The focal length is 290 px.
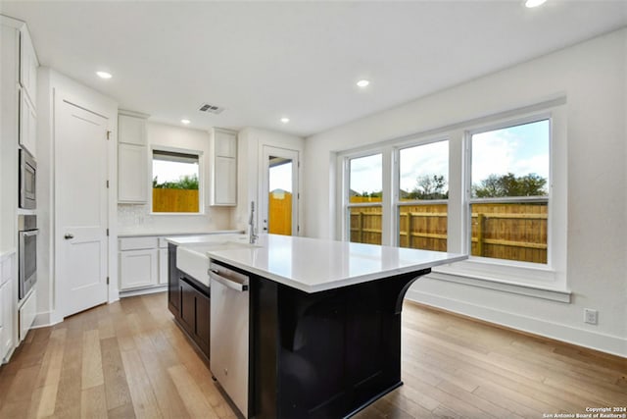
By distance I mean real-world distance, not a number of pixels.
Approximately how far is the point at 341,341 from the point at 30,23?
3.35 m

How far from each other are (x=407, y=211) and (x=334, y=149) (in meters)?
1.69

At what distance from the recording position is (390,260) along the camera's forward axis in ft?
5.00

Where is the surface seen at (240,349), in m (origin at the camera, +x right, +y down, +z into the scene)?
(-0.41, 0.78, 1.61)

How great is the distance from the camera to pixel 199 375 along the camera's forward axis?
2.04 metres

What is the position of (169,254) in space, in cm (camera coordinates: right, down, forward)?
(-151, 47, 305)

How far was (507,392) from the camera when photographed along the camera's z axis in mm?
1871

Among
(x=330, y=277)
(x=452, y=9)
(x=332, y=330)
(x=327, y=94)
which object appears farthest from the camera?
(x=327, y=94)

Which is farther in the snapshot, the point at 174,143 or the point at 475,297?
the point at 174,143

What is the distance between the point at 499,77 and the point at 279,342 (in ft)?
10.9

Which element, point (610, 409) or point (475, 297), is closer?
point (610, 409)

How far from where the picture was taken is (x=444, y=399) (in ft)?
5.89

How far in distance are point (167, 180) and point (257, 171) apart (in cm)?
151

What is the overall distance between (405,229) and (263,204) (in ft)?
7.91

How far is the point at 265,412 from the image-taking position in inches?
56.7

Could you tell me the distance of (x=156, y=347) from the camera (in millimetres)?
2459

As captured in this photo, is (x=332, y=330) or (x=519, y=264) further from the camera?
(x=519, y=264)

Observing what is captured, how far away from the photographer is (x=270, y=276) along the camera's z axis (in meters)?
1.20

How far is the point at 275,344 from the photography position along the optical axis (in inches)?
54.0

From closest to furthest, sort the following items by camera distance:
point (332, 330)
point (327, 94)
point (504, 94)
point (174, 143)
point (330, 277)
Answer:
1. point (330, 277)
2. point (332, 330)
3. point (504, 94)
4. point (327, 94)
5. point (174, 143)

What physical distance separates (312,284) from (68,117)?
3.70m

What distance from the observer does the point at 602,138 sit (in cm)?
241

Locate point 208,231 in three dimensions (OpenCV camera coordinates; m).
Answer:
(-1.76, 0.36, 4.86)
